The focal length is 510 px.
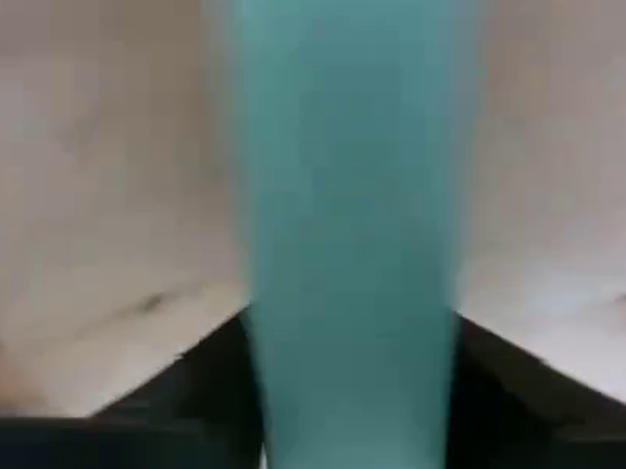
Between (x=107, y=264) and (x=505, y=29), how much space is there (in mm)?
109

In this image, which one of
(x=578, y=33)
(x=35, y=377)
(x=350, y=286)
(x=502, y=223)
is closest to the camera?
(x=350, y=286)

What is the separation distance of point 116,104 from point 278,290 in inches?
2.60

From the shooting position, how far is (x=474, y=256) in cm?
13.0

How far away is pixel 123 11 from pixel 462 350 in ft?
0.292

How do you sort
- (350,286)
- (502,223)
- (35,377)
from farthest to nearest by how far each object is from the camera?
(35,377)
(502,223)
(350,286)

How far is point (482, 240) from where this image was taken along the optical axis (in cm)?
12.7

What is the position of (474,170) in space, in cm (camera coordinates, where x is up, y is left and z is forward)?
(1.5, -3.6, 11.7)

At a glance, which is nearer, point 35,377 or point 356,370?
point 356,370

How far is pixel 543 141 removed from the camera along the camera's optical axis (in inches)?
4.45

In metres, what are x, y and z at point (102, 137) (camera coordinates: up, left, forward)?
(0.022, 0.048, 0.113)

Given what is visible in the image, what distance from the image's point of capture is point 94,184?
4.71 inches

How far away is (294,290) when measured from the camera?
0.228 ft

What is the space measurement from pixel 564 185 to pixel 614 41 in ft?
0.104

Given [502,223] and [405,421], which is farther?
[502,223]

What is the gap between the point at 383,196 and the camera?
6.5 centimetres

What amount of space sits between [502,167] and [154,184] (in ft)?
0.264

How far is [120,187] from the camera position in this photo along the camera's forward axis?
120mm

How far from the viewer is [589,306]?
13.8 centimetres

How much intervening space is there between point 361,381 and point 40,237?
98 millimetres

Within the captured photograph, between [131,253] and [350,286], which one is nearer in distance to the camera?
[350,286]

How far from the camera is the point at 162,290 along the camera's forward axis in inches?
5.42

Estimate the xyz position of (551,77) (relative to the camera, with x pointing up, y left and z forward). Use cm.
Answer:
(3.2, -4.8, 10.5)
